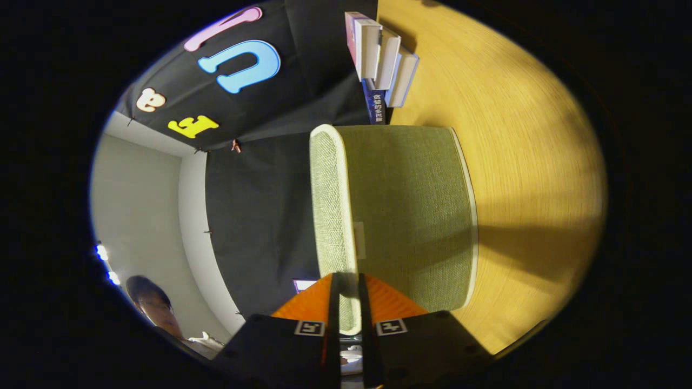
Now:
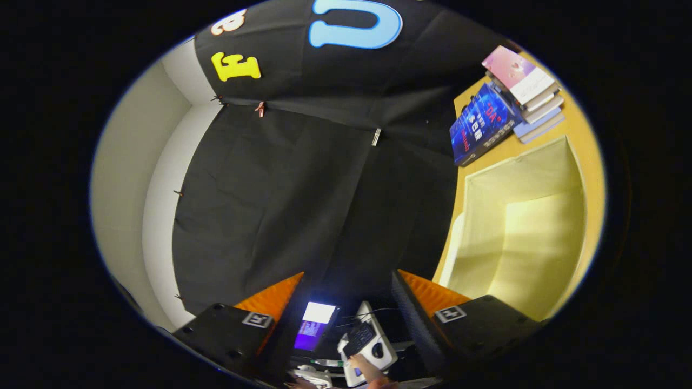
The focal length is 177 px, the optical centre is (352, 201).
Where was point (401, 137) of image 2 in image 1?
[351, 123]
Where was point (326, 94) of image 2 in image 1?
[275, 117]
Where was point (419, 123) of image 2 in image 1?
[360, 108]
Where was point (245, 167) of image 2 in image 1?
[246, 194]
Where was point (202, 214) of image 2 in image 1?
[231, 239]
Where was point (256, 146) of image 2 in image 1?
[246, 175]
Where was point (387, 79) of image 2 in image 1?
[307, 87]
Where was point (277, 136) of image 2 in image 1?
[257, 162]
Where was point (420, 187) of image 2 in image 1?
hidden
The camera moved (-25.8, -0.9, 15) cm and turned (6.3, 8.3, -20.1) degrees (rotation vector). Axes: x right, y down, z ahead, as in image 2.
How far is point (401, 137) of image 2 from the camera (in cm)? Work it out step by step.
Match in image 1: (351, 123)
Lens distortion: too large to triangulate
Estimated depth ≈ 91.7 cm
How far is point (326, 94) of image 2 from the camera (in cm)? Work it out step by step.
Match in image 1: (275, 117)
Lens distortion: too large to triangulate
Estimated depth ≈ 77.3 cm
